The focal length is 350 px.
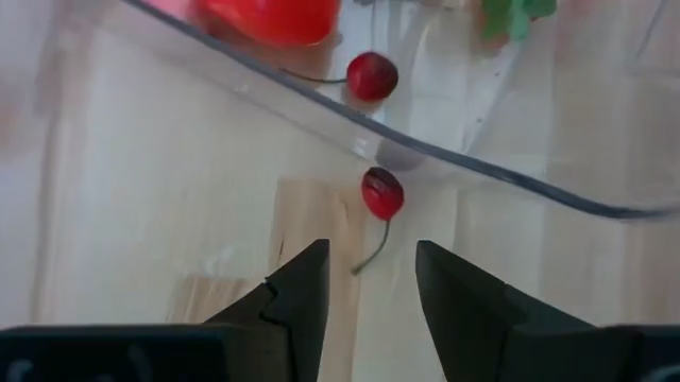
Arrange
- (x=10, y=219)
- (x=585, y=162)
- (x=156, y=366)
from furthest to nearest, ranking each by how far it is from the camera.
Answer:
(x=585, y=162) → (x=10, y=219) → (x=156, y=366)

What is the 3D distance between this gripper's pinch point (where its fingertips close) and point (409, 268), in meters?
0.063

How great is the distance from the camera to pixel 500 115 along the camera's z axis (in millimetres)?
173

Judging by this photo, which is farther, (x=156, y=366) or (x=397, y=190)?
(x=397, y=190)

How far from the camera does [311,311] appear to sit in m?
0.073

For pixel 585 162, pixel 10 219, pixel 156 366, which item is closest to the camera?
pixel 156 366

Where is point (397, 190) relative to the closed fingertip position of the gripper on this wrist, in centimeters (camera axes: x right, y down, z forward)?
(1.4, -2.1, 4.3)

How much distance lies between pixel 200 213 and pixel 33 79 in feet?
0.311

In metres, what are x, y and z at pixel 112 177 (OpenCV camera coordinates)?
(-0.105, -0.008, 0.154)

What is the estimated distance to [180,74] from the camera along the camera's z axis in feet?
0.520

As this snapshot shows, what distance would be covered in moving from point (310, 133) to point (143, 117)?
3.01 inches

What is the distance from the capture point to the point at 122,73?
6.15 inches

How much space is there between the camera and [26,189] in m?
0.151

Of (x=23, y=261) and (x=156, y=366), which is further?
(x=23, y=261)

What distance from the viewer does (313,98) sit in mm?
164

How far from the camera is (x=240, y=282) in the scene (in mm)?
159

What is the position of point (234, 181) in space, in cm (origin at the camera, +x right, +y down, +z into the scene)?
(-5.0, -0.6, 16.0)

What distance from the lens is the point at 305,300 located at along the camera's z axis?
0.067 metres

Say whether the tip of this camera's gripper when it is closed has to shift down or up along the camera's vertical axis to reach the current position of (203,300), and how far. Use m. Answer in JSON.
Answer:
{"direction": "down", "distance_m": 0.030}

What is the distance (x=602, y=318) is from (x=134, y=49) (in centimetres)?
26.5

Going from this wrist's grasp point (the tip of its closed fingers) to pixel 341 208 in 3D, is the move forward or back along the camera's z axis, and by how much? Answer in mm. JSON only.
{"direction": "forward", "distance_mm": 54}

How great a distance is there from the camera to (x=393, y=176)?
155mm

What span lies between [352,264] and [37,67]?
168mm

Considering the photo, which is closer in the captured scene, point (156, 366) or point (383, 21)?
point (156, 366)

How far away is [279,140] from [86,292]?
110 mm

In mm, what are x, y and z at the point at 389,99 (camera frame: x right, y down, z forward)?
(23, -47, 167)

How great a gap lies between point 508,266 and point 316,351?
126 millimetres
